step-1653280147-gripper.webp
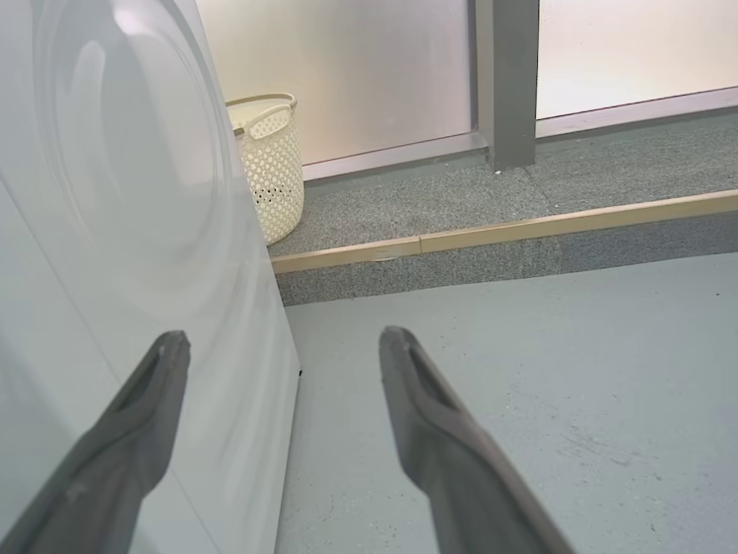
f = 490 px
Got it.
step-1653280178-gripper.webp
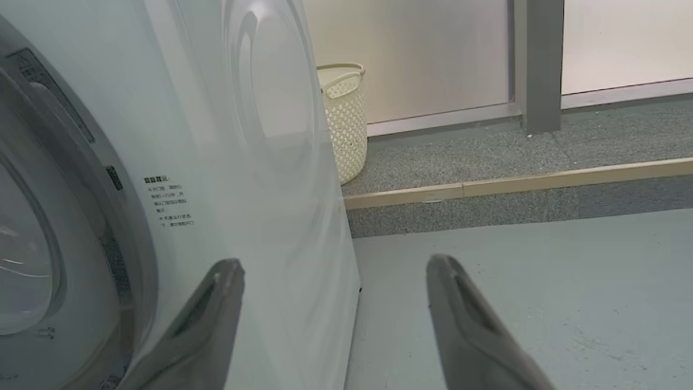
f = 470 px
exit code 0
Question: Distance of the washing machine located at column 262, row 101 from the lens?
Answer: 0.521 m

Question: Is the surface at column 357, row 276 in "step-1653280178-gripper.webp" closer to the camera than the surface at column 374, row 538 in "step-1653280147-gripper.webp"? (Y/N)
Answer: N

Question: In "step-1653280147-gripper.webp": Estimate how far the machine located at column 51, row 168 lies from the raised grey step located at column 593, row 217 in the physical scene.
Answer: 0.910 m

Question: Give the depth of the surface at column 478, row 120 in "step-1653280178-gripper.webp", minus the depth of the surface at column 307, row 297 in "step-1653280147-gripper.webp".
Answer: 0.294 m

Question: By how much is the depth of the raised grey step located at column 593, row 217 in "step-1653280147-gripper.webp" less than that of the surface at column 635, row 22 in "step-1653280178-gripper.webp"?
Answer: 0.262 m

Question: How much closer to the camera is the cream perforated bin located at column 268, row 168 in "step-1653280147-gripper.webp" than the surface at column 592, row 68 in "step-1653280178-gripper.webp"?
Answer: 0.385 m

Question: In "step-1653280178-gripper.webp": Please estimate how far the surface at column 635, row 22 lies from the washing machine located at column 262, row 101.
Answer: 1.140 m

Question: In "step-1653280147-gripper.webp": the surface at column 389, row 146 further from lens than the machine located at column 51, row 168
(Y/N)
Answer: Y

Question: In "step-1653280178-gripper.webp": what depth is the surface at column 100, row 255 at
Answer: 0.385 m

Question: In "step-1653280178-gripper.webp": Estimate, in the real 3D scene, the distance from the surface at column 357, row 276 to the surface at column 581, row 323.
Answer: 0.420 m

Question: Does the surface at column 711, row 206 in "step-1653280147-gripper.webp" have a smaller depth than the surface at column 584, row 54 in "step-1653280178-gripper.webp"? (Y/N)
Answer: Y

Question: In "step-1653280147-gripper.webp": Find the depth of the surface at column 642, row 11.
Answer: 1.091 m

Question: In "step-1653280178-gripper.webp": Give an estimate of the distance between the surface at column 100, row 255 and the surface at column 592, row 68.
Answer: 1.313 m

